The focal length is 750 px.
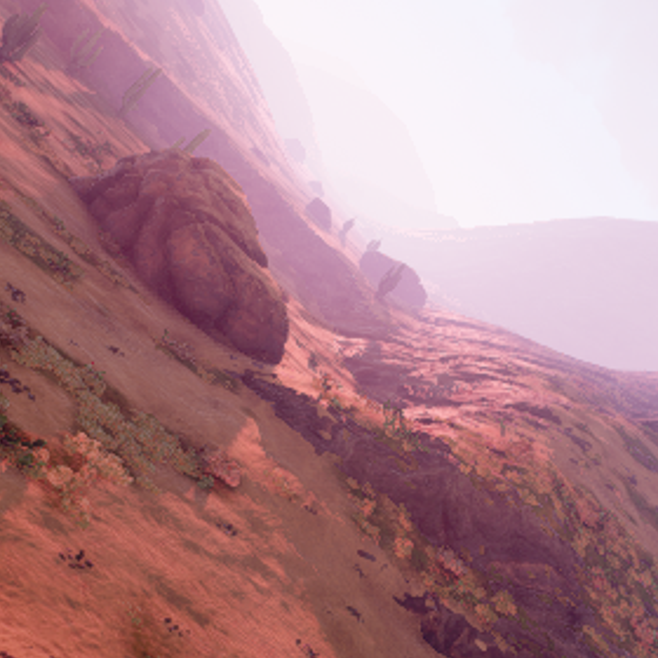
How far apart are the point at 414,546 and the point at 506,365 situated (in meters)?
35.9

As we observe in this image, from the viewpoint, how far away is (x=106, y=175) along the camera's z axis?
116 ft

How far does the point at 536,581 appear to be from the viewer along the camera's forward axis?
27316 millimetres

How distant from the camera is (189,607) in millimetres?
14725

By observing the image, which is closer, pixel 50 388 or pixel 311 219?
pixel 50 388

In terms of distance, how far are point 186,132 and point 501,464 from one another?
54.4 metres

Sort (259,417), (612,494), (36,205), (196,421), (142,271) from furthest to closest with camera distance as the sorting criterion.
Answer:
(612,494) → (142,271) → (36,205) → (259,417) → (196,421)

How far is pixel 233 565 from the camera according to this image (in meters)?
17.6

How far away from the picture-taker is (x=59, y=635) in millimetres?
11346

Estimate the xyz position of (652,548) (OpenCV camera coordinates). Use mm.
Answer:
(16867, 11377, 36225)

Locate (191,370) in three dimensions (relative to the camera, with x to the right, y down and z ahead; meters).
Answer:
(-4.65, 1.65, 27.01)

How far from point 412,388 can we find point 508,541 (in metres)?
23.5

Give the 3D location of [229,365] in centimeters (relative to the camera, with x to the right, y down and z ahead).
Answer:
(-365, 161, 2936)

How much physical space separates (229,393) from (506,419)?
1835 cm

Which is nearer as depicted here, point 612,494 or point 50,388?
point 50,388

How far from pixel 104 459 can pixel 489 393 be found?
112ft

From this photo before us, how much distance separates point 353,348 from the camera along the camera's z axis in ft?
188

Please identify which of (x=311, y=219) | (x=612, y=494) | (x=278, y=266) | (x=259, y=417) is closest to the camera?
(x=259, y=417)

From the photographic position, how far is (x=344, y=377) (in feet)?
167

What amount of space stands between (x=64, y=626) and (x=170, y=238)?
2239 centimetres

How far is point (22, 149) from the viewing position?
33851 mm

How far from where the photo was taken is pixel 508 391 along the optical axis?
49647 millimetres

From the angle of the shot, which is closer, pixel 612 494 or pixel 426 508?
pixel 426 508
